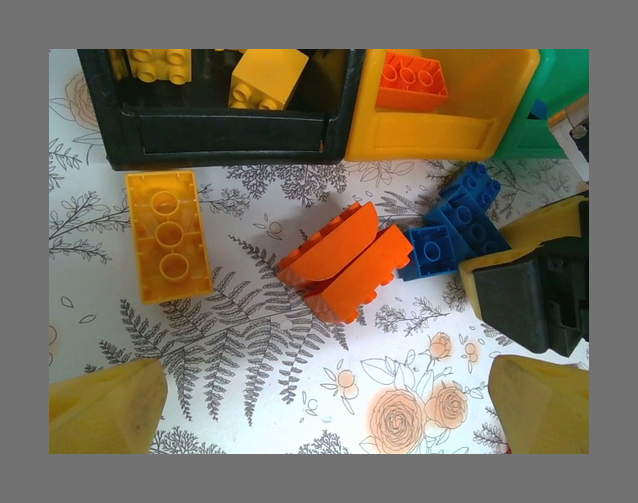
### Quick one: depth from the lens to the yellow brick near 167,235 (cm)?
16.1 cm.

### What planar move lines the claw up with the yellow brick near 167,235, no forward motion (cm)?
7.8 cm left, 0.9 cm up.

